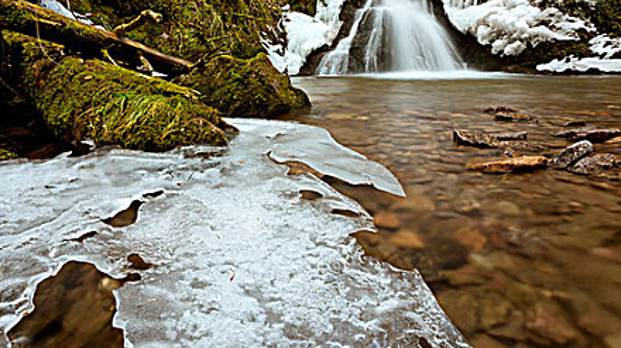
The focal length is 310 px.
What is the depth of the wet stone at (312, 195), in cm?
195.0
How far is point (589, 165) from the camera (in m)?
2.156
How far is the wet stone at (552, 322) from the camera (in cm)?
103.5
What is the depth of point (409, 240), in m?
1.530
